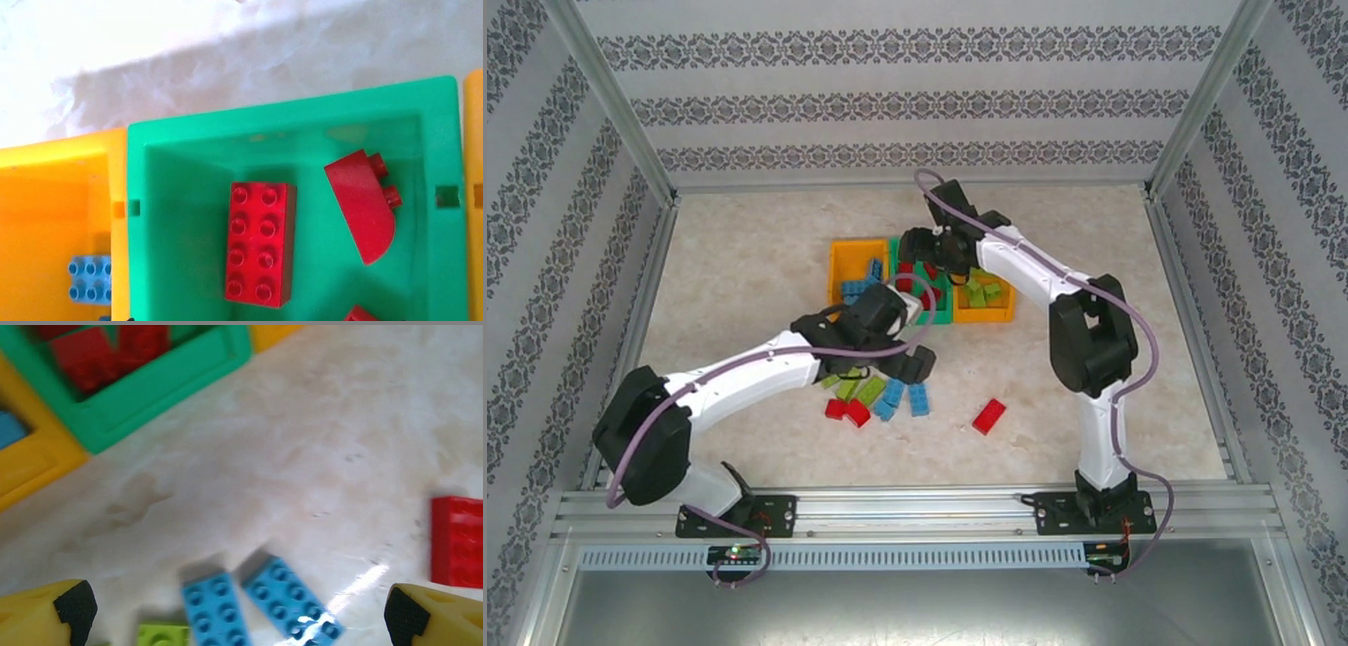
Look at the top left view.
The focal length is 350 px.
How wide is the long brick at 262,243, for grasping purposes? approx. 34 millimetres
I need the length of the long brick at 262,243. approx. 64 millimetres
